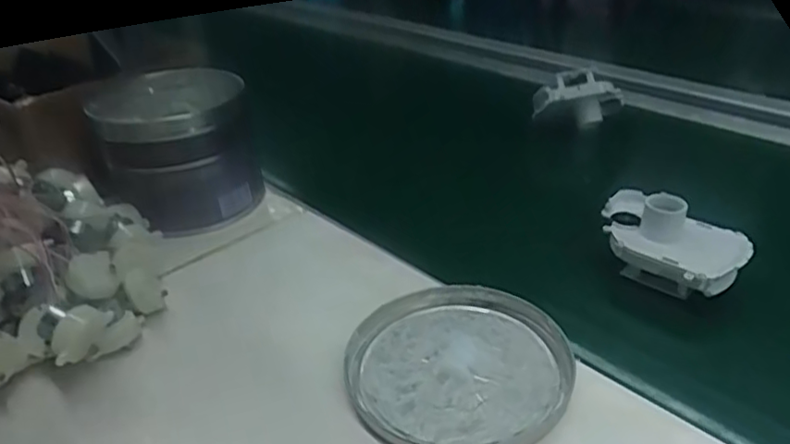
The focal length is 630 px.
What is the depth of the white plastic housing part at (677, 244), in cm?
44.7
